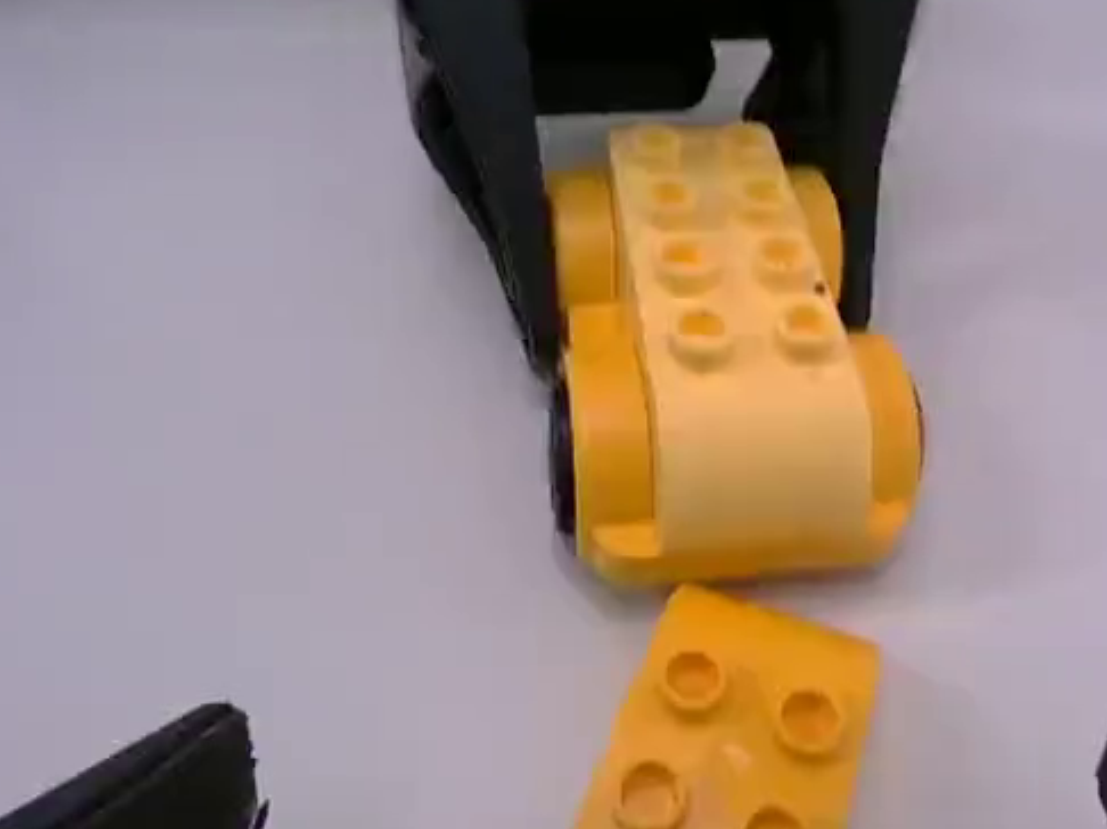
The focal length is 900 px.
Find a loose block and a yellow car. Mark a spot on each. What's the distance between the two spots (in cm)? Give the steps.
Loose block: pixel (711, 780), depth ≈ 11.8 cm
Yellow car: pixel (757, 502), depth ≈ 13.7 cm
Difference across the image ≈ 3.6 cm
Depth difference = 13.7 - 11.8 = 1.9 cm
Distance = √(difference across the image² + depth difference²) = √(3.6² + 1.9²) = 4.1 cm
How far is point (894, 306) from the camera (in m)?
0.206
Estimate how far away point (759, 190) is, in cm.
16.4
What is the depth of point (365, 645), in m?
0.150
